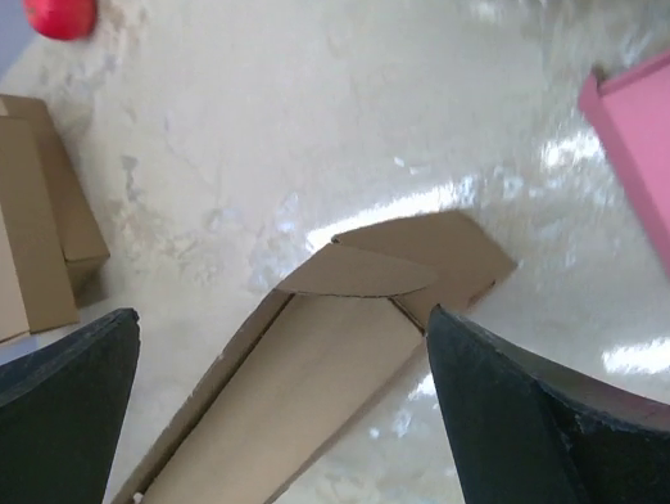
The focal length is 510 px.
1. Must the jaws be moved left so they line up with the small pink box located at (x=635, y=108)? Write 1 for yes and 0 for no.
0
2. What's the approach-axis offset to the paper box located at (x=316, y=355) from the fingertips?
4.0 cm.
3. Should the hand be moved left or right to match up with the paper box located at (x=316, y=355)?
Right.
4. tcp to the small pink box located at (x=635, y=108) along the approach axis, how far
16.5 cm.
